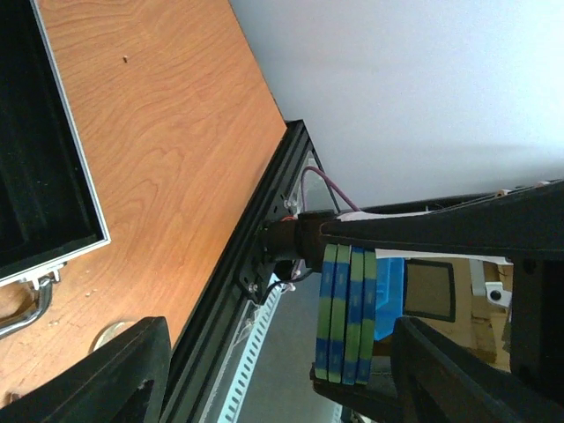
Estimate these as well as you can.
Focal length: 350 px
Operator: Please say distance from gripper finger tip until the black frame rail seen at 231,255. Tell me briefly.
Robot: Around 0.393 m to the black frame rail seen at 231,255.
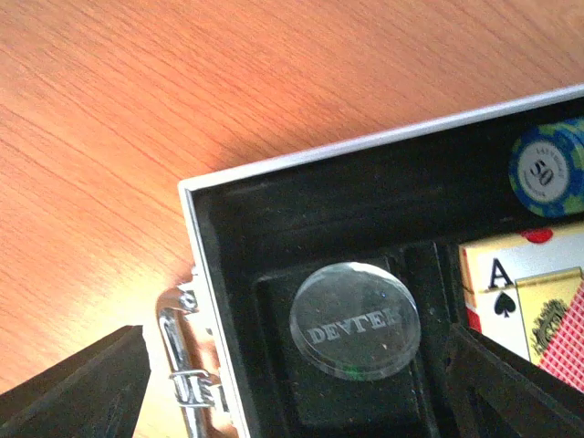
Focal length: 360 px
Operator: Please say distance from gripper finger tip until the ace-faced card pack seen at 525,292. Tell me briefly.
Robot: Around 0.123 m to the ace-faced card pack seen at 525,292.
